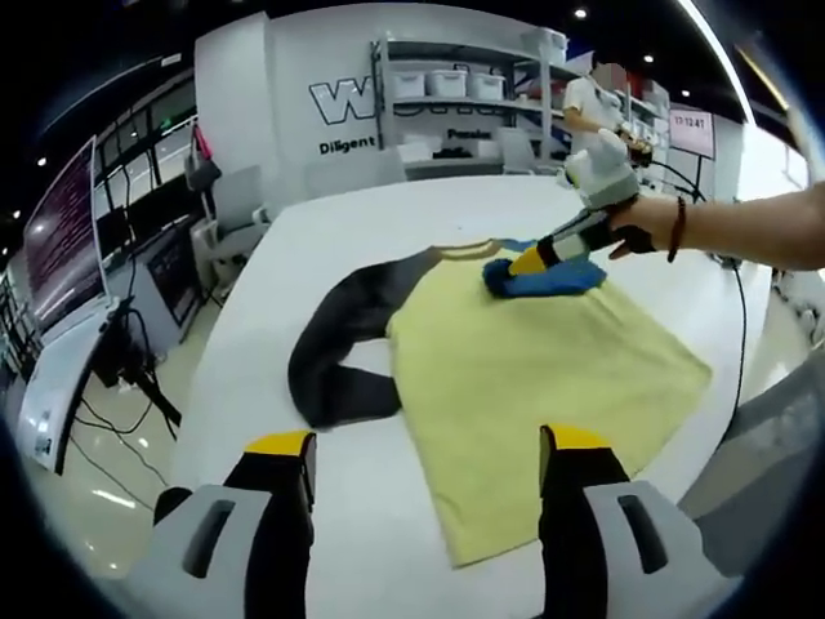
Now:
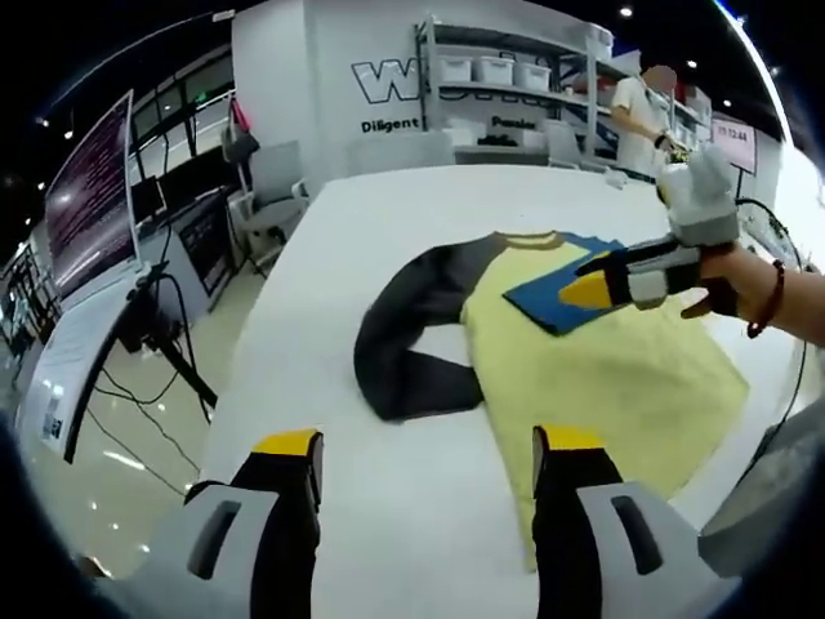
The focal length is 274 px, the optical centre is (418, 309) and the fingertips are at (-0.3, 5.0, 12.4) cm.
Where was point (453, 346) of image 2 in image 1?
[378, 359]
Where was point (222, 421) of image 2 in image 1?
[184, 438]
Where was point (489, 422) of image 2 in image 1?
[407, 427]
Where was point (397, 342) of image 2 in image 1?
[327, 358]
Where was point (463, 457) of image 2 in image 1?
[387, 461]
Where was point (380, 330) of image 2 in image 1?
[312, 349]
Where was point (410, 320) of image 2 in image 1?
[339, 338]
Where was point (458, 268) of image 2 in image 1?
[388, 286]
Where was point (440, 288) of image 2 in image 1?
[369, 306]
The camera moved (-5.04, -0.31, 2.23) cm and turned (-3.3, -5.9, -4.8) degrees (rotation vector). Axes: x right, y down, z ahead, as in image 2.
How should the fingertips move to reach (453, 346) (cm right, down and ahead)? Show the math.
In image 1: (378, 359)
Lens distortion: small
Corrected for the turn = (378, 359) rotated by (3.3, 5.9, 4.8) degrees = (403, 340)
Disparity in x = 403 - 453 = -50 px
Pixels from centre = 403 - 418 = -15 px
Depth = (focal length × move right - pixels from centre × move ahead) / disparity = (274 × (-5.04) - (-15) × 2.23) / (-50) = (-1380.96 - (-33.45)) / (-50) = -1347.51 / (-50) = 27.0 cm
Right of the camera = (x - centre x) × depth / focal length = (453 - 418) × 27.0 / 274 = 3.4 cm
Down from the camera = (y - centre y) × depth / focal length = (346 - 309) × 27.0 / 274 = 3.6 cm
From the fingertips = (right, down, depth) - fingertips = (3.4, 3.6, 27.0) - (-0.3, 5.0, 12.4) = (3.7, -1.4, 14.6) cm
Would the fingertips close on that exact spot? no
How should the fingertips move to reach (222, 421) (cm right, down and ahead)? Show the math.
In image 1: (184, 438)
Lens distortion: too large to triangulate
Depth by eye ≈ 20.6 cm
Right of the camera ≈ -19.8 cm
Down from the camera ≈ 11.2 cm
From the fingertips = (right, down, depth) - fingertips = (-19.8, 11.2, 20.6) - (-0.3, 5.0, 12.4) = (-19.5, 6.2, 8.2) cm
Would the fingertips close on that exact spot? no
